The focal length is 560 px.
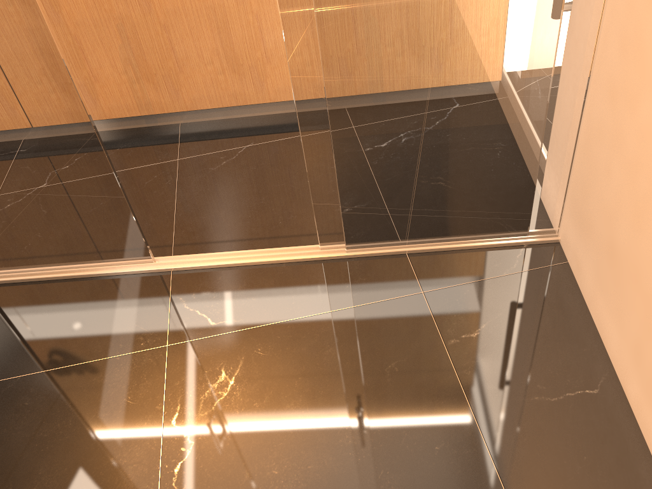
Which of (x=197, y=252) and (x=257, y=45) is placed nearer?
(x=197, y=252)

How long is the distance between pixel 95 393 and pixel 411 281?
1248 millimetres

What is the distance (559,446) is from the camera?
5.49 feet

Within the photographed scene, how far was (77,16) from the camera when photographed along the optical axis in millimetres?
2982

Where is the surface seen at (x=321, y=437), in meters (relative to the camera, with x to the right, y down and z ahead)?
(-0.01, 0.61, 1.79)

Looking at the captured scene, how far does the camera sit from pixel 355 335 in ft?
6.81

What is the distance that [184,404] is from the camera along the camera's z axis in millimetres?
1942

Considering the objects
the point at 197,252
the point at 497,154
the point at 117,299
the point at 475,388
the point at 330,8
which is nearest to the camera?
the point at 330,8

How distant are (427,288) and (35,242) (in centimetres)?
167

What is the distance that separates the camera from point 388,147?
2.03 metres

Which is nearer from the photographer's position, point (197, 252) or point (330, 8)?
point (330, 8)

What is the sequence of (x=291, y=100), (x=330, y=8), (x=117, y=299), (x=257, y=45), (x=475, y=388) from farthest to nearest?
(x=291, y=100), (x=257, y=45), (x=117, y=299), (x=475, y=388), (x=330, y=8)

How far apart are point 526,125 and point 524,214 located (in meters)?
0.41

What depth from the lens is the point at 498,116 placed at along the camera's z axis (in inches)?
76.4

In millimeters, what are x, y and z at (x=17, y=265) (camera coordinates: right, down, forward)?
(-1376, 95, 2518)

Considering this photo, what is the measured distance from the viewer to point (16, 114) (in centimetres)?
201

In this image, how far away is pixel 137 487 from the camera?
1.74m

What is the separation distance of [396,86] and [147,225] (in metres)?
1.45

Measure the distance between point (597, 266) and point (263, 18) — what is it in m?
2.06

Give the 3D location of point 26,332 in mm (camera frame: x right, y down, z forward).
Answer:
(-1215, 358, 2290)

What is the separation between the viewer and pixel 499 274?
2215mm

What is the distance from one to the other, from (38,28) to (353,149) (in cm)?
110

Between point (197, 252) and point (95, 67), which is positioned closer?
point (197, 252)
